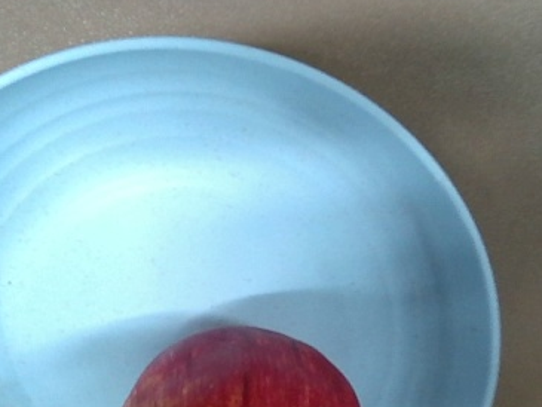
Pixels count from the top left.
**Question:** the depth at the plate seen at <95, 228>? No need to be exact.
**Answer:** 18 centimeters

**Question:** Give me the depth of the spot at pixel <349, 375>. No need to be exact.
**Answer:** 20 centimeters

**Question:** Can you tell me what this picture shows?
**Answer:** It shows the top of a red apple in a round, pale blue dish on a brown surface.

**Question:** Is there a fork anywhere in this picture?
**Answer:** No, there's no fork.

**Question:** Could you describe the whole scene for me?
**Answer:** A pale blue, round dish with a raised rim sits on a plain brown surface, and part of it runs out of view. A red apple with faint yellowish streaks rests in it, cut off by the bottom edge of the photo. Soft shadows fall across the dish around the apple and near the right-hand side.

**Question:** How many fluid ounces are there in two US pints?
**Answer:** Two US pints equal 32 US fluid ounces.

